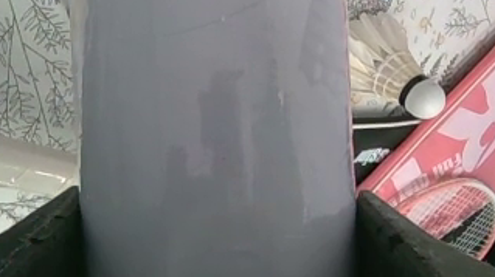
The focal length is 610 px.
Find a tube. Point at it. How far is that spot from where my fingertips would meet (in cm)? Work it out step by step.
Where the fingertips would meet: at (221, 200), depth ≈ 14.9 cm
Tube: at (211, 14), depth ≈ 10.7 cm
Ahead = object depth - fingertip depth = 10.7 - 14.9 = -4.2 cm
Right of the fingertips ≈ -0.1 cm
Down from the fingertips ≈ -3.8 cm
Distance = sqrt(ahead^2 + right^2 + down^2) = sqrt((-4.2)^2 + (-0.1)^2 + (-3.8)^2) = 5.7 cm
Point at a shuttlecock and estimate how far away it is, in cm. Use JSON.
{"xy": [387, 73], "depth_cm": 41.9}
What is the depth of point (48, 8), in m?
0.315
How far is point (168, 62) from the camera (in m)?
0.108
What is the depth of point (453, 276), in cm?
9.0
